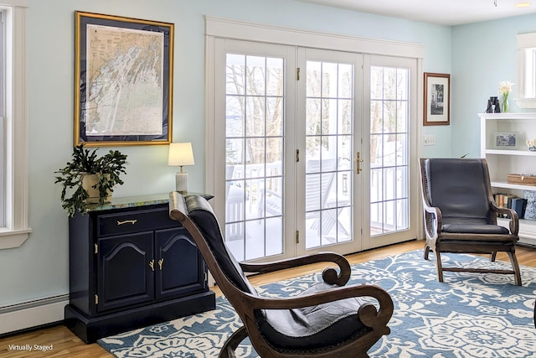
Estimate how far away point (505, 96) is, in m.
6.02
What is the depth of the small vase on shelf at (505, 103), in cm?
603.9
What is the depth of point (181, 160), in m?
4.17
